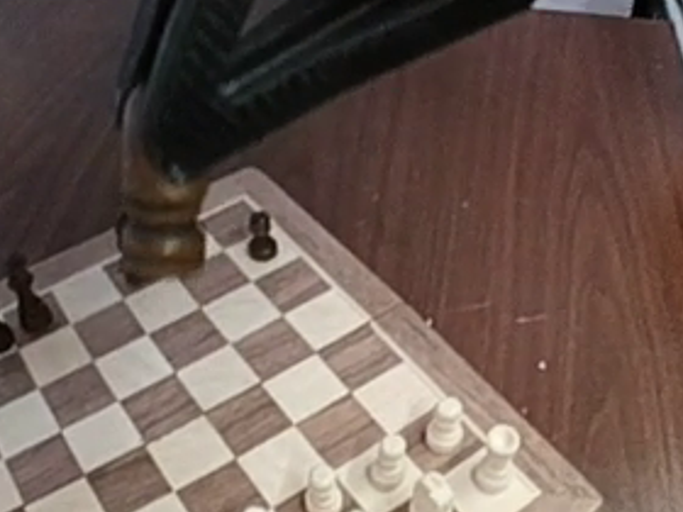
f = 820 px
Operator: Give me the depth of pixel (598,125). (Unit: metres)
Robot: Maybe 0.556 m.
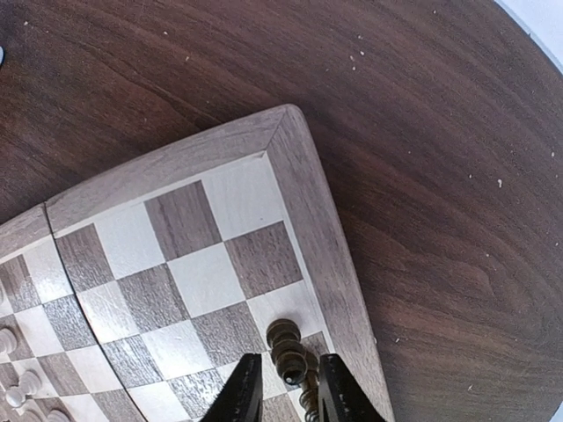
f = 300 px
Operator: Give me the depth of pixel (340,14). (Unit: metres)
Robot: Maybe 0.162 m.
